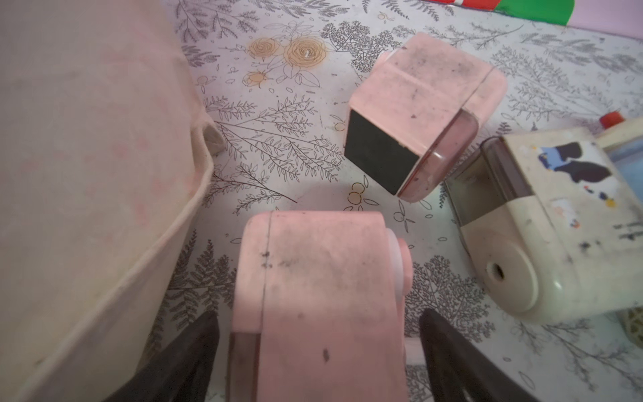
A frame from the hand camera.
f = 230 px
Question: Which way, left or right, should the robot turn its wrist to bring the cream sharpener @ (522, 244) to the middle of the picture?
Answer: right

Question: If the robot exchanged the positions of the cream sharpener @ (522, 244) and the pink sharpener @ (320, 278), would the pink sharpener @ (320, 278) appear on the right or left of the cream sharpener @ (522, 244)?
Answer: right

